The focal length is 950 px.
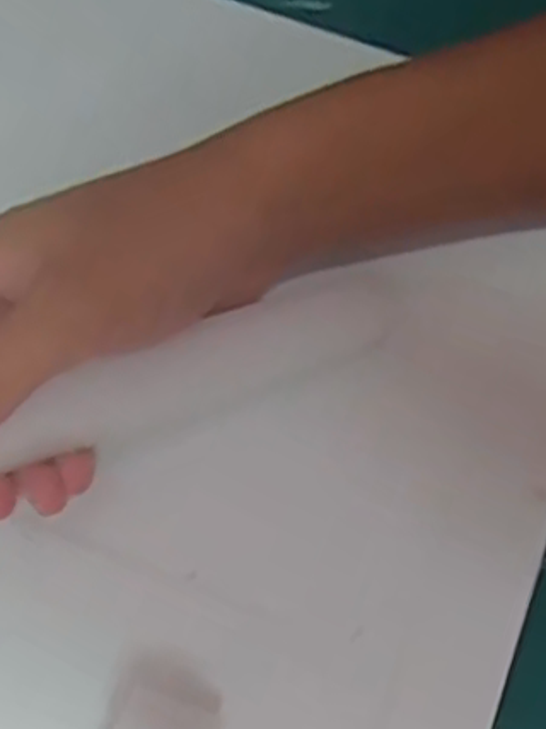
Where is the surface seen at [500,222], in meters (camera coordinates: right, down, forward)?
(0.079, -0.049, 0.332)

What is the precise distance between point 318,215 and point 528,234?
0.08 meters

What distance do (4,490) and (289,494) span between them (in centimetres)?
8.9

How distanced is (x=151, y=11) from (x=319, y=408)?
17.0 cm

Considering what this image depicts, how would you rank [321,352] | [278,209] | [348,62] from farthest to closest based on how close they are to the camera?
[348,62] → [321,352] → [278,209]

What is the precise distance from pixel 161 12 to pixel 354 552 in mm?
214

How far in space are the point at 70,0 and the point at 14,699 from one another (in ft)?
0.83

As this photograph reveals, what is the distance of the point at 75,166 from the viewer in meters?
0.36

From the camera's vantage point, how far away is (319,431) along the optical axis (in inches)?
12.19

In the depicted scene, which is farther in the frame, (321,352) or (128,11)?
(128,11)

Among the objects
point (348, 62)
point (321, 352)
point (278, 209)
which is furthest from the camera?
point (348, 62)

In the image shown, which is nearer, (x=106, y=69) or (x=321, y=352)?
(x=321, y=352)

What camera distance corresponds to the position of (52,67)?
1.184 ft

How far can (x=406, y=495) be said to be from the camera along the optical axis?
0.31m

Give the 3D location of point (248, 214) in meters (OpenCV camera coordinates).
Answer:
(-0.007, -0.043, 0.276)

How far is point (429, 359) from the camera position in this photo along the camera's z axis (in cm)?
32.4

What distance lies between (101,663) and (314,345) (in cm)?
12.4

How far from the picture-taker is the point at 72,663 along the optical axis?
0.989 feet

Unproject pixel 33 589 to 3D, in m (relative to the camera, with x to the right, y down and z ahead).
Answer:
(-0.079, 0.074, 0.309)

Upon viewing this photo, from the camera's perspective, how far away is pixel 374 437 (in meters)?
0.31

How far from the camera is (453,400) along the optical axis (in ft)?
1.06

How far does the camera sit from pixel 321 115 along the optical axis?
28.8 centimetres
